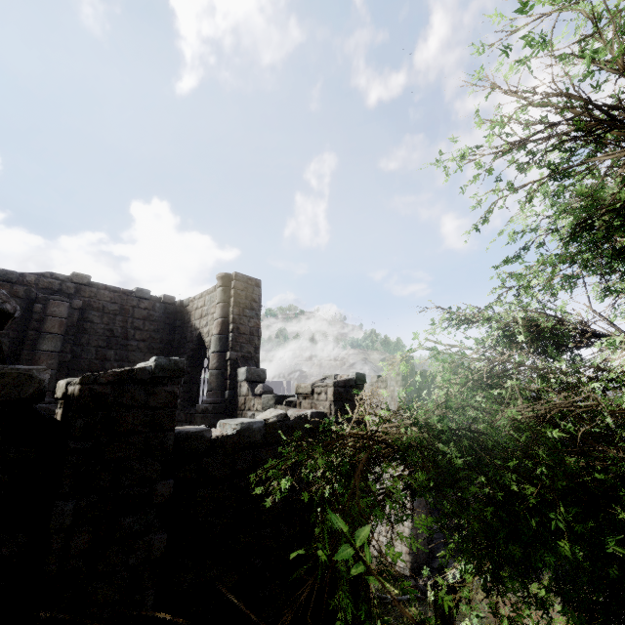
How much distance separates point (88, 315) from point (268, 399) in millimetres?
8497

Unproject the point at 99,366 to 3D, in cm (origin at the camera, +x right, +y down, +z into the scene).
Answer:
(-846, 215, 1239)

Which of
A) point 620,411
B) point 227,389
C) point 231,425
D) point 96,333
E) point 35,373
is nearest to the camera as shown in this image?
point 620,411

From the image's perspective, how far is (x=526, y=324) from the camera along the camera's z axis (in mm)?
4676

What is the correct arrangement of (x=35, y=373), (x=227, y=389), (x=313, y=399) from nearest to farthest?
(x=35, y=373)
(x=313, y=399)
(x=227, y=389)

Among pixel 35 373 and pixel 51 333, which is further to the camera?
pixel 51 333

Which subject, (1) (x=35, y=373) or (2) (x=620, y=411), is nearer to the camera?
(2) (x=620, y=411)

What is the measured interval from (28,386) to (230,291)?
8.00 meters

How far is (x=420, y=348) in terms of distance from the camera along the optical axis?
4.27 metres

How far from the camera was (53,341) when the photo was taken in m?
11.0

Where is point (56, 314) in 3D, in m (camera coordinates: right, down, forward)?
(-9.18, 0.09, 11.20)

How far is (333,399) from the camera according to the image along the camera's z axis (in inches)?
292

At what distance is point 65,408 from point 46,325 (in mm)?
9037

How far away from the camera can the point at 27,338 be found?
1078cm

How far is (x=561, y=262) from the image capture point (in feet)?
8.09

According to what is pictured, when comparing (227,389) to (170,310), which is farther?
(170,310)

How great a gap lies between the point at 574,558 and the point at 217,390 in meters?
10.1

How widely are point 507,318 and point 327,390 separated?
4.15m

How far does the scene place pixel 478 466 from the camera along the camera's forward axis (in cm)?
315

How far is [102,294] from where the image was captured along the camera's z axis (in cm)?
1288

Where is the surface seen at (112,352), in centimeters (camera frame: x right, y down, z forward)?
(-819, 162, 1281)

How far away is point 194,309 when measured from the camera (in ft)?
46.3

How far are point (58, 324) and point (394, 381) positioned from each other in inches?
698
